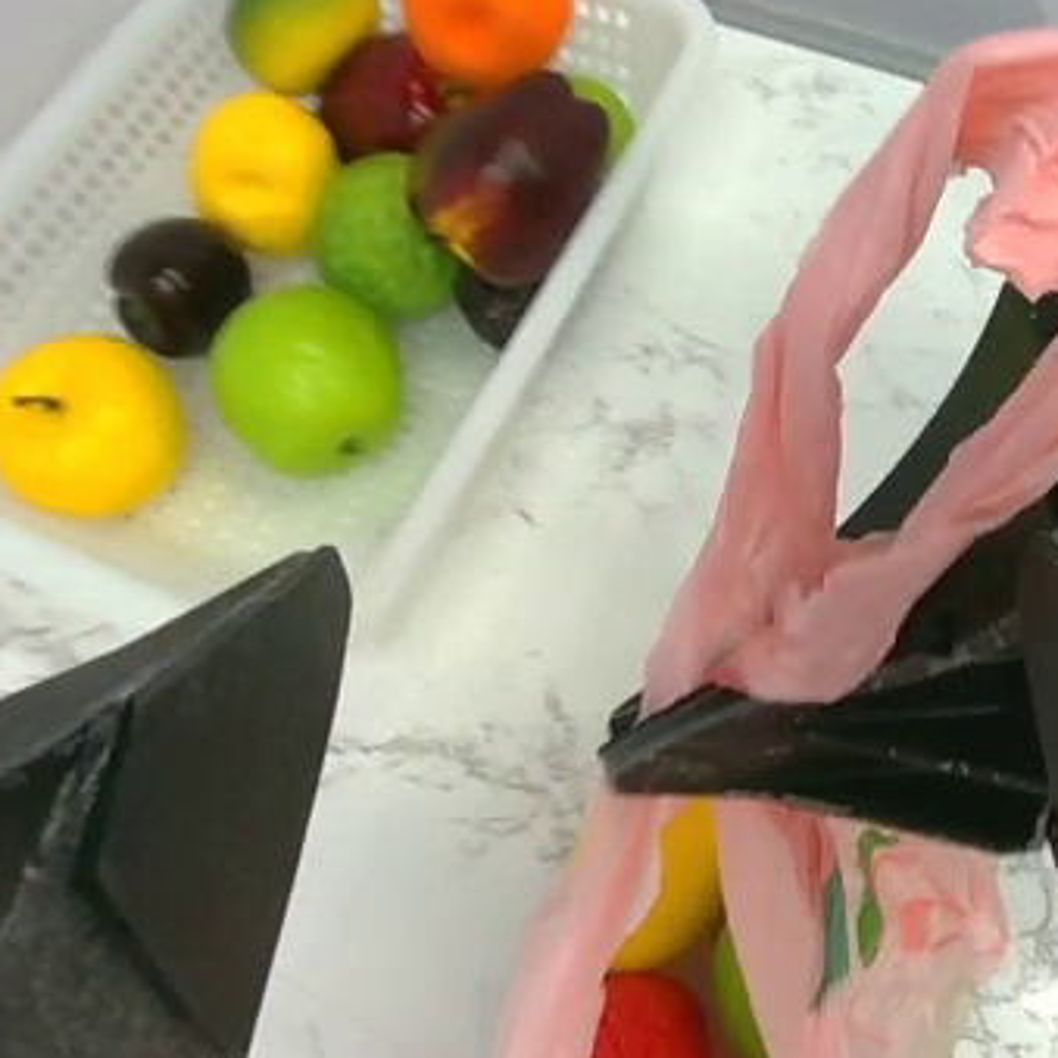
Input: what's the real distance the smaller orange fruit @ 491,4 to the green apple @ 304,363
(A) 2.5 in
(B) 3.4 in
(C) 6.8 in
(D) 4.8 in
Output: C
Input: How wide is the green apple @ 304,363 from the gripper's point of view?
(A) 1.4 in
(B) 6.3 in
(C) 3.0 in
Output: C
Input: What's the z-distance of the green apple @ 304,363 from the camera?
(A) 40.1 in
(B) 19.5 in
Output: B
Input: Farther one, the smaller orange fruit @ 491,4 or the small yellow fruit @ 685,909?
(A) the smaller orange fruit
(B) the small yellow fruit
Output: A
